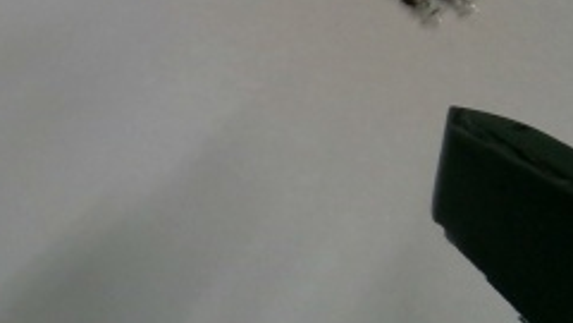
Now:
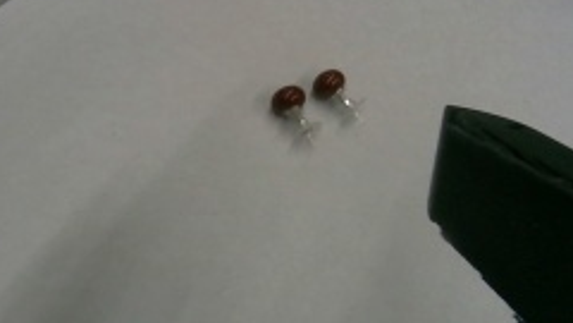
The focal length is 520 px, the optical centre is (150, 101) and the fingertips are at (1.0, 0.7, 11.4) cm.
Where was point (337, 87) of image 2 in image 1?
out of view
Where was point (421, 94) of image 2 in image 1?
[523, 1]
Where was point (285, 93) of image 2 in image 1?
out of view
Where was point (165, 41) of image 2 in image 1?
out of view
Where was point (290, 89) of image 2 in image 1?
out of view
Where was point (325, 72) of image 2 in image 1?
out of view
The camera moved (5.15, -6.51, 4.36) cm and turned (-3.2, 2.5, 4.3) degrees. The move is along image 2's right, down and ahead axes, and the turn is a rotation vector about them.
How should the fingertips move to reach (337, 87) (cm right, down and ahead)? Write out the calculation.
Same point in image 1: out of view, so can't triangulate
Depth by eye ≈ 17.2 cm
Right of the camera = (x - centre x) * depth / focal length = (337 - 150) * 17.2 / 520 = 6.2 cm
Down from the camera = (y - centre y) * depth / focal length = (87 - 101) * 17.2 / 520 = -0.5 cm
Offset = (right, down, depth) - fingertips = (6.2, -0.5, 17.2) - (1.0, 0.7, 11.4) = (5.2, -1.2, 5.8) cm
Between the fingers? no
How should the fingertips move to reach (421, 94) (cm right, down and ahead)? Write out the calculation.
Same point in image 1: (523, 1)
Lens distortion: small
With the camera's turn undone = (523, 1) rotated by (3.2, -2.5, -4.3) degrees = (485, -53)
Disparity in y = -53 - 94 = -147 px
Pixels from centre = -53 - 101 = -154 px
Depth = (focal length * move down - pixels from centre * move ahead) / disparity = (520 * (-6.51) - (-154) * 4.36) / (-147) = (-3385.2 - (-671.44)) / (-147) = -2713.76 / (-147) = 18.5 cm
Right of the camera = (x - centre x) * depth / focal length = (421 - 150) * 18.5 / 520 = 9.6 cm
Down from the camera = (y - centre y) * depth / focal length = (94 - 101) * 18.5 / 520 = -0.2 cm
Offset = (right, down, depth) - fingertips = (9.6, -0.2, 18.5) - (1.0, 0.7, 11.4) = (8.6, -0.9, 7.1) cm
Between the fingers? no
